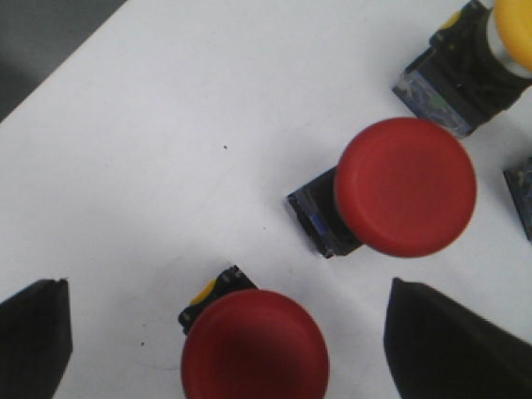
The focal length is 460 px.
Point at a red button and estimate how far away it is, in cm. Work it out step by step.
Location: (405, 178)
Opposite edges: (335, 187), (476, 187)
Apparent span = 476 - 335 = 141 px
Real span ~ 3.8 cm
Distance = focal length * real span / apparent span = 460 * 3.8 / 141 = 12.4 cm
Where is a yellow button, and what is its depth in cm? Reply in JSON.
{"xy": [511, 21], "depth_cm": 13.2}
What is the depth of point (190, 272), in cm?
19.4
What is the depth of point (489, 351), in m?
0.07
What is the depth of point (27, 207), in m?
0.19
